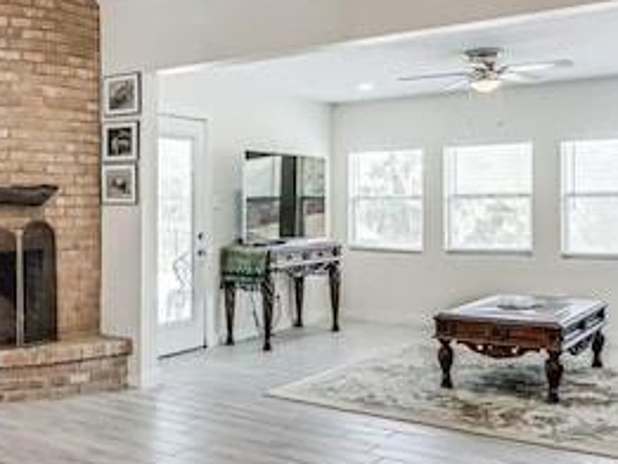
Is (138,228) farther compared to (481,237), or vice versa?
(481,237)

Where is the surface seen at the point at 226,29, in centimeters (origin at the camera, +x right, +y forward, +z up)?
(-56, 481, 133)

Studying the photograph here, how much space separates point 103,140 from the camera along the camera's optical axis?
553 centimetres

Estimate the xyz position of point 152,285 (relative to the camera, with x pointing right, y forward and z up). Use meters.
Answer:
(-1.20, 5.48, -0.40)

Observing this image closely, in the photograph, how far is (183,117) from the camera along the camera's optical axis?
6.73 meters

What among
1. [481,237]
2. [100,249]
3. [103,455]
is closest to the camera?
[103,455]

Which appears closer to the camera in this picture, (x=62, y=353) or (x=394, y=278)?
(x=62, y=353)

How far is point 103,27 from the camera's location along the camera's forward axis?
5.50m

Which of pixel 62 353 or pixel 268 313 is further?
pixel 268 313

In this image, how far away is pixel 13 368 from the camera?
4.89 m

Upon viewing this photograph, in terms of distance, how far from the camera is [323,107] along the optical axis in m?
9.08

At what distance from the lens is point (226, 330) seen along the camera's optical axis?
7319 mm

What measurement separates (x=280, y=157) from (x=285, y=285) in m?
1.49

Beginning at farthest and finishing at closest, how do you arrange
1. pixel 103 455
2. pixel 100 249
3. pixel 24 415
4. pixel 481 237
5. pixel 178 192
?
pixel 481 237 > pixel 178 192 > pixel 100 249 > pixel 24 415 > pixel 103 455

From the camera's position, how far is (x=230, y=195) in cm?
743

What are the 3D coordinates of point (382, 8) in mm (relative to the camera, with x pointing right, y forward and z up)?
(399, 4245, 1273)

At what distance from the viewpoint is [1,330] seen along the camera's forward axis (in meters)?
5.27

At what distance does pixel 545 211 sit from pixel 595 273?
0.79 metres

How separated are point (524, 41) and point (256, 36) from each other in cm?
246

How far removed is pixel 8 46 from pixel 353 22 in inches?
99.9

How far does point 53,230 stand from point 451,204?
15.8 feet

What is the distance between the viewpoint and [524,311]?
19.3 feet

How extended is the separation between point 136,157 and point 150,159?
0.12 meters
